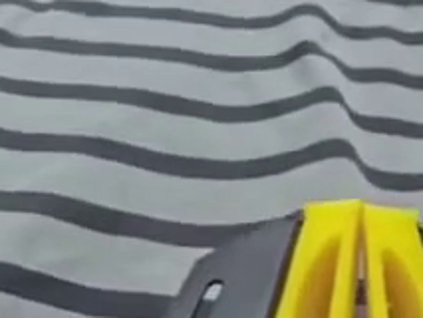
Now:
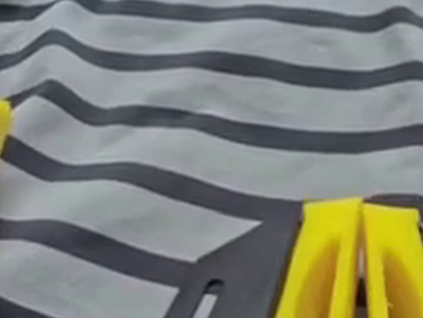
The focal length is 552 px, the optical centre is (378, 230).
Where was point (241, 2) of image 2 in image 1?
[154, 44]
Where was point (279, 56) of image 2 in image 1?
[192, 95]
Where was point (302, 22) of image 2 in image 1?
[213, 67]
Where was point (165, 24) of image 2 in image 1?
[81, 61]
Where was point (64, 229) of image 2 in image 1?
out of view
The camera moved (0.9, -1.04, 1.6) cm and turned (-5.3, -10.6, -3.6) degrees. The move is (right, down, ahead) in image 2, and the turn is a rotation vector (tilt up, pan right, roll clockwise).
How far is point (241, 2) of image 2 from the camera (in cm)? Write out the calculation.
In image 1: (154, 44)
Lens distortion: too large to triangulate
Depth ≈ 26.3 cm
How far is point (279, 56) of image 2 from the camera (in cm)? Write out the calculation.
In image 1: (192, 95)
Lens distortion: too large to triangulate
Depth ≈ 25.2 cm
